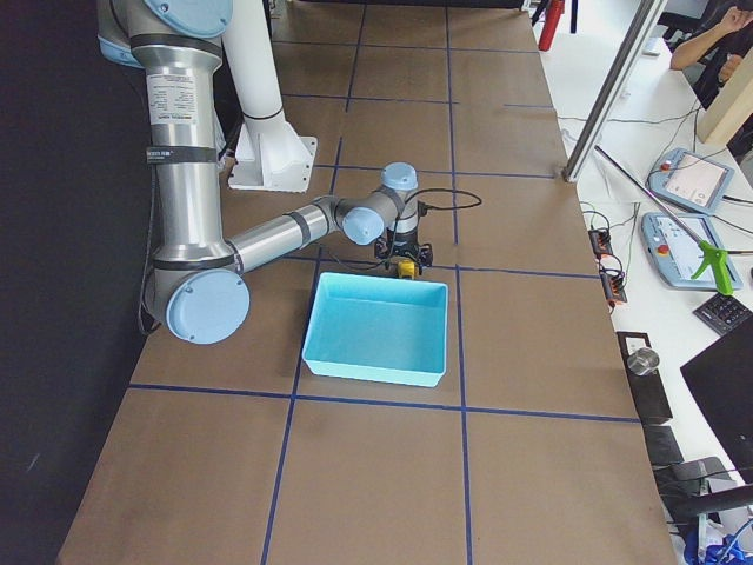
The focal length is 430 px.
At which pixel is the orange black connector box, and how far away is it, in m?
(600, 239), 1.382 m
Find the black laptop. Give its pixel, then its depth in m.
(720, 377), 0.896 m
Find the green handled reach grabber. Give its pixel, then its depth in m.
(718, 257), 1.231 m
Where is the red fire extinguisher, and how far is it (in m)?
(553, 17), 2.004 m
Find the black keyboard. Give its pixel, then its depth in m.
(722, 312), 1.263 m
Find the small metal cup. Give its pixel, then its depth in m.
(644, 360), 1.091 m
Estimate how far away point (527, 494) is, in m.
0.905
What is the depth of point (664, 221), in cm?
142.6
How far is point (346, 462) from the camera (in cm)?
93.8
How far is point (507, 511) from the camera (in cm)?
88.8
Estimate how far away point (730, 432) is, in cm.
89.6
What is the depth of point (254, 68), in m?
1.153
